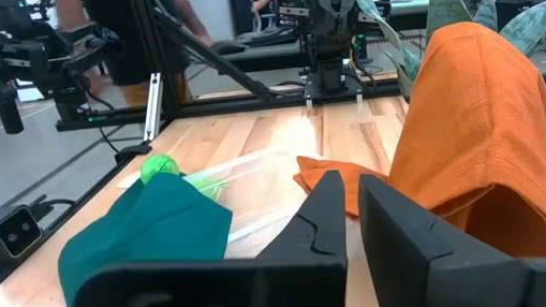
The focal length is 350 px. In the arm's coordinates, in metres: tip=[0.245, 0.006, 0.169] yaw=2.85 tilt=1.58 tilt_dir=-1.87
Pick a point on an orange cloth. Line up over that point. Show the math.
Orange cloth: pixel (470, 169)
Where the gripper would land: below the picture
Error right in the picture ≈ 0.062 m
Error up in the picture ≈ 0.054 m
Picture right, in the arm's axes = (cos(yaw), sin(yaw)) = (cos(2.85), sin(2.85)) = (-0.958, 0.287)
Picture up, in the arm's axes = (-sin(yaw), cos(yaw)) = (-0.287, -0.958)
Move = error right · picture right + error up · picture up = 0.062 · (-0.958, 0.287) + 0.054 · (-0.287, -0.958) = (-0.075, -0.034) m
New position = tip + move = (0.245, 0.006) + (-0.075, -0.034) = (0.170, -0.028) m
Length of the move = √((-0.075)² + (-0.034)²) = 0.082 m
Lined up to begin with (within 0.02 m)? 0.082 ≥ 0.02, so no
